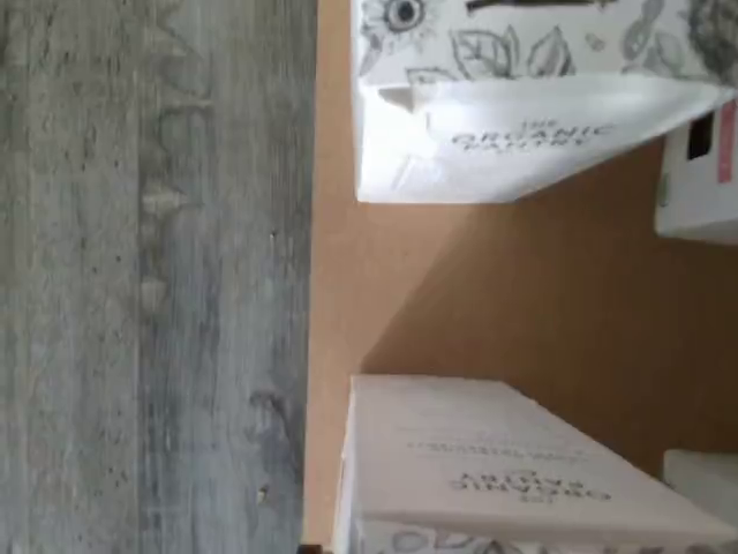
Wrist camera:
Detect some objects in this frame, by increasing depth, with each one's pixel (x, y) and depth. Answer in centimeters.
white box: [456, 100]; 11.3 cm
white box: [464, 466]; 15.0 cm
white box: [698, 197]; 25.4 cm

